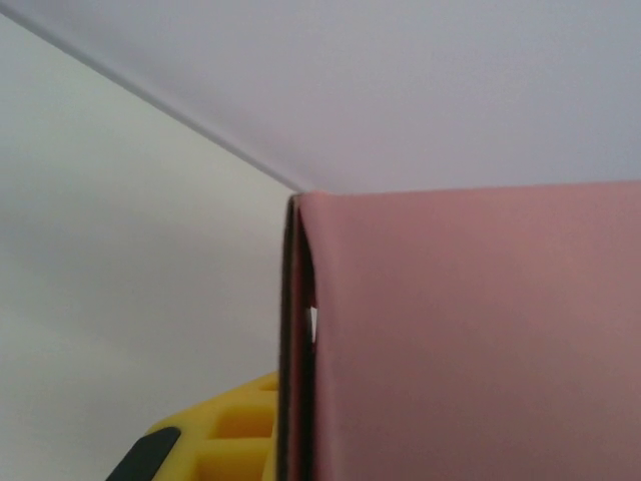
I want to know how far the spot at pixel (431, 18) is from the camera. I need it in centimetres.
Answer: 38.6 cm.
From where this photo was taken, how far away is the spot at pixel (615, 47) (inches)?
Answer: 16.0 in.
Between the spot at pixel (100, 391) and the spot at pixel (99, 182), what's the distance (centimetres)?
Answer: 16.0 cm.
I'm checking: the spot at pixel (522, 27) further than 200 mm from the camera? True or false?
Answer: True.
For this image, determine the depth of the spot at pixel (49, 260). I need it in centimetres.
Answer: 23.8 cm.
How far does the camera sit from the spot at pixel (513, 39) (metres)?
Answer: 0.401 m.
